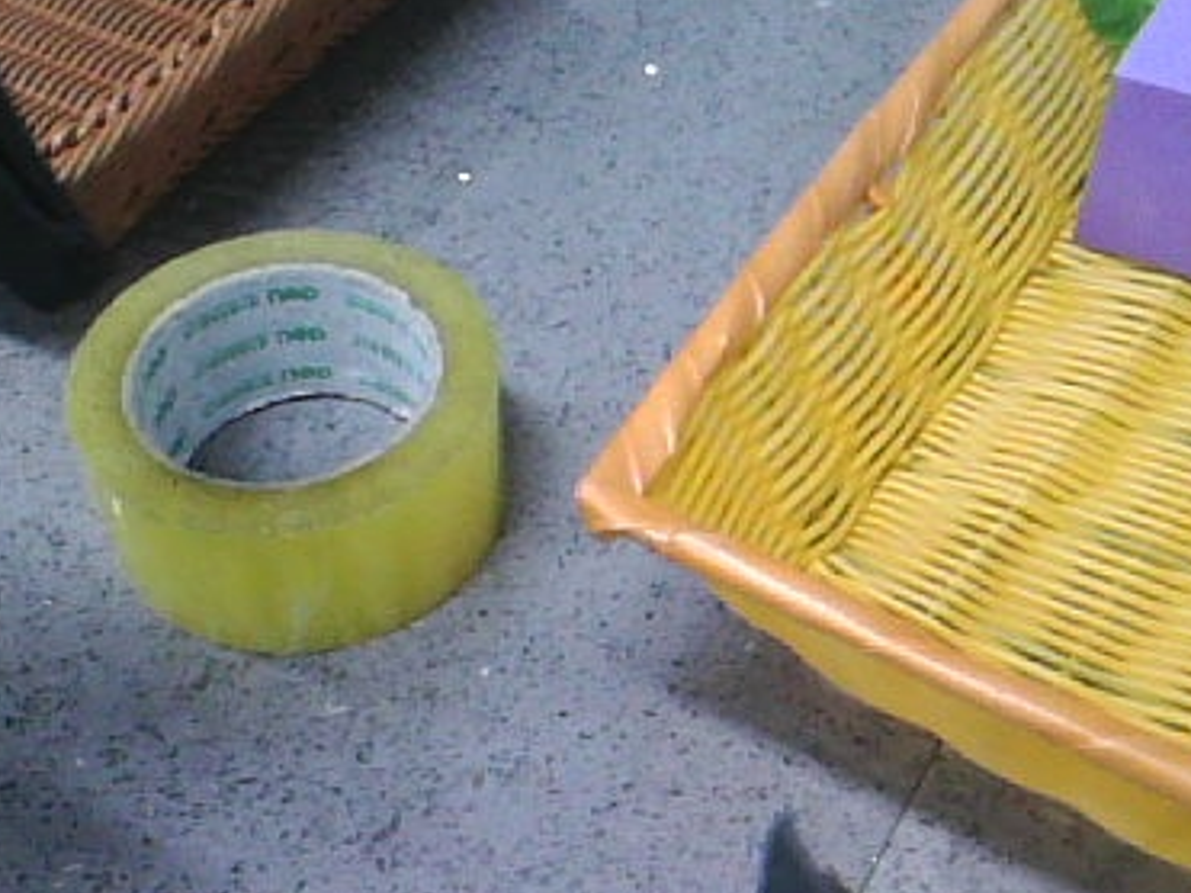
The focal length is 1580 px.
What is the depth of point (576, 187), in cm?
51.1
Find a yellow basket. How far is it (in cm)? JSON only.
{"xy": [1138, 528], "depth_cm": 39.8}
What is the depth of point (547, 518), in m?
0.43
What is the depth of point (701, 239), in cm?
49.2
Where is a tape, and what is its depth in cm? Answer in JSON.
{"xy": [245, 326], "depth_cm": 43.6}
